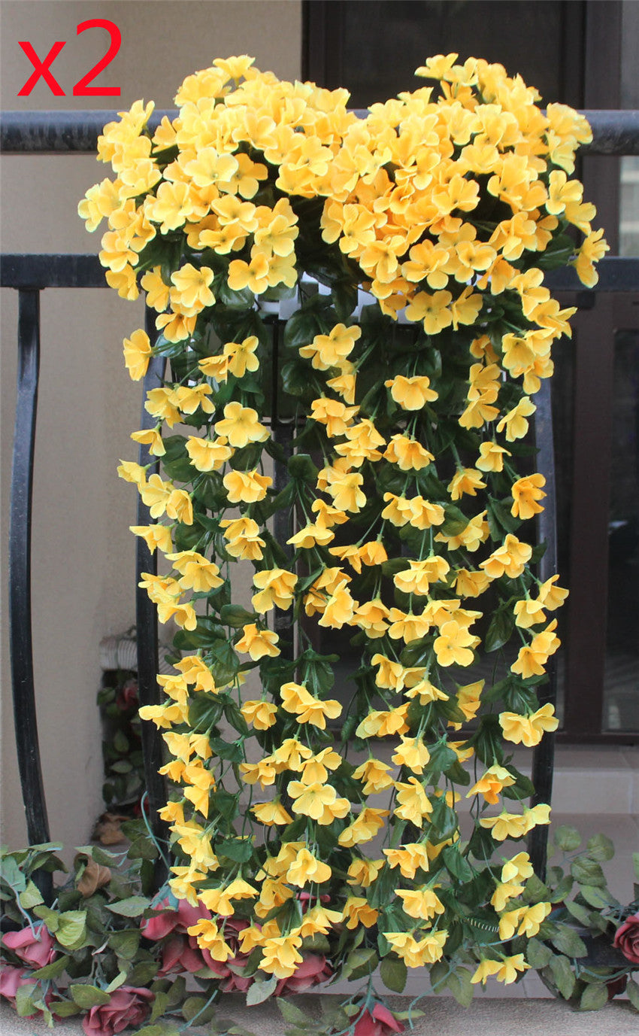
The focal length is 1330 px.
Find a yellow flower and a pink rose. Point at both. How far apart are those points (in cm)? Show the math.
Yellow flower: pixel (307, 706), depth ≈ 109.5 cm
Pink rose: pixel (173, 919), depth ≈ 123.6 cm
Difference in the image plane ≈ 25.2 cm
Depth difference = 123.6 − 109.5 = 14.1 cm
Total distance = √(difference in the image plane² + depth difference²) = √(25.2² + 14.1²) = 28.9 cm
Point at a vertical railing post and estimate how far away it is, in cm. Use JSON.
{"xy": [22, 574], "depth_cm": 126.8}
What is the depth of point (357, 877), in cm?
118.8
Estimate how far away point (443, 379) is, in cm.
112.2
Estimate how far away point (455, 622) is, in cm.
109.4
